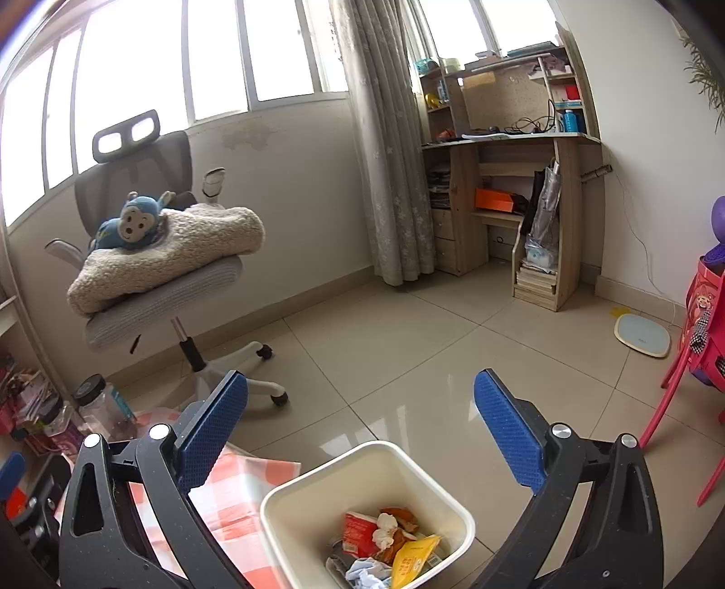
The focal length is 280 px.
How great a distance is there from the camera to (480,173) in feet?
4.388

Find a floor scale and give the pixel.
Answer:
(644, 335)

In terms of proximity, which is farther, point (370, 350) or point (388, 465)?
point (370, 350)

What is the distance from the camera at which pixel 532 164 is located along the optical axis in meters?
1.044

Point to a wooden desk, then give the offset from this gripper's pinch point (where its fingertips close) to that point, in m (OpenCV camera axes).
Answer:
(516, 171), offset (0.763, -0.659, 1.007)

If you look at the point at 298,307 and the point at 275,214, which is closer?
the point at 275,214

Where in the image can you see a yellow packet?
[410,560]

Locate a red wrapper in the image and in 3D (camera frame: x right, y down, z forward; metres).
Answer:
(358,533), at (-0.007, 0.409, 0.354)

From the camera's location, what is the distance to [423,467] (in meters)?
0.563

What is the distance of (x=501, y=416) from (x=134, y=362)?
1.609 metres

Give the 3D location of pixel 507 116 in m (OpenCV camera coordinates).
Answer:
(0.775, -0.960, 1.115)

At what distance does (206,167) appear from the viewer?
41.00 inches

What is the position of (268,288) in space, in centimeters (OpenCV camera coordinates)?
(-47.4, -4.0, 136.4)

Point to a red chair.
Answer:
(671,390)

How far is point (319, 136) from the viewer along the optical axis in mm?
1256

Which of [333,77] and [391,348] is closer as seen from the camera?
[391,348]

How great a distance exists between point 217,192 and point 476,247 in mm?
1315

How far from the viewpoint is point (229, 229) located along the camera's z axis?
23.06 inches

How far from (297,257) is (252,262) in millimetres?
233

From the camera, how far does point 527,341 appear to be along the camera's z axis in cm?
86.7

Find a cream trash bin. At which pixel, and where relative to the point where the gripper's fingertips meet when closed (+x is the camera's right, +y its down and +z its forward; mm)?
(453, 503), offset (108, 211, 124)

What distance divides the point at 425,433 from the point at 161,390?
3.746 feet

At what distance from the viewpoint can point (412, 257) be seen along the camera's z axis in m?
1.366
